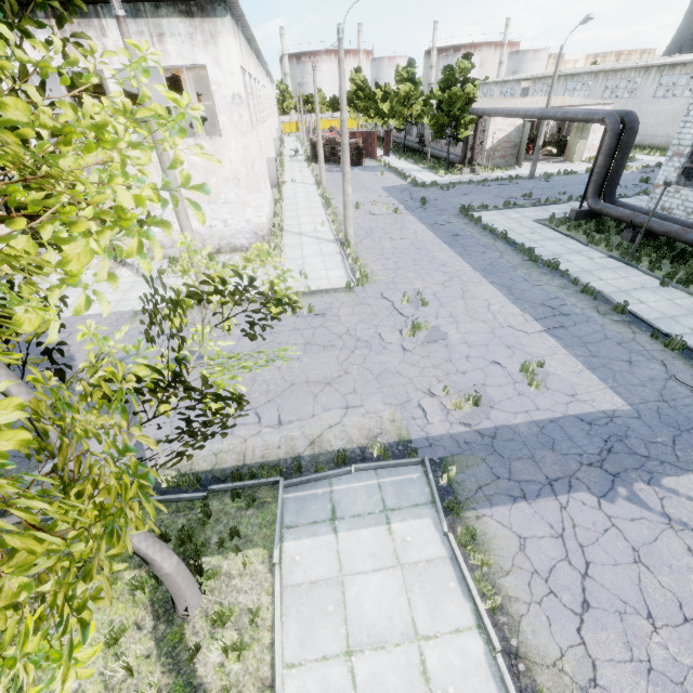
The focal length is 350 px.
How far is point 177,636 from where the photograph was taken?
17.3 ft

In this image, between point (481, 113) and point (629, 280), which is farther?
point (481, 113)

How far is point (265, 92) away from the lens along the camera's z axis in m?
36.6

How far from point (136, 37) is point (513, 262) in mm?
18218

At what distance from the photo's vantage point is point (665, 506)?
21.4 ft

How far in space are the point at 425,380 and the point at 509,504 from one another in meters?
3.79

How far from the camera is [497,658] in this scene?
188 inches

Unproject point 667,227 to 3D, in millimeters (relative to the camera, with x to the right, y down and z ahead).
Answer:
(14297, -5280, 15430)

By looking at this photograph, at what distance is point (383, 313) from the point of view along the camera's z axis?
42.2ft

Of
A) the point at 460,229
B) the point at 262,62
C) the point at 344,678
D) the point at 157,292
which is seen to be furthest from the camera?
the point at 262,62

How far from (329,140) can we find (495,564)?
151 feet

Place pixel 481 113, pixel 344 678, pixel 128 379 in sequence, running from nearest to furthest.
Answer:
1. pixel 128 379
2. pixel 344 678
3. pixel 481 113

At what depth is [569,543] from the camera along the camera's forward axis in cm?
609

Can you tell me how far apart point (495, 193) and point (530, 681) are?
29213mm

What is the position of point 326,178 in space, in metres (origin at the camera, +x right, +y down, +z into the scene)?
(-2.07, -17.42, 35.84)

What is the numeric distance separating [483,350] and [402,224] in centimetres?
1336

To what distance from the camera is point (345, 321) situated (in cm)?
1255

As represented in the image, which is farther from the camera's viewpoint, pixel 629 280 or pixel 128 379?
pixel 629 280

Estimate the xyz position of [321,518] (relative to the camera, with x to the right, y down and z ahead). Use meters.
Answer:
(-0.49, 3.30, 6.67)

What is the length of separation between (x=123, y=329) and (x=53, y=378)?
210 centimetres

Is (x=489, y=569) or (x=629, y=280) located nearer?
(x=489, y=569)

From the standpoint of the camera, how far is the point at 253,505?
6.95 m

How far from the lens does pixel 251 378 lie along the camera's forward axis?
10.2m
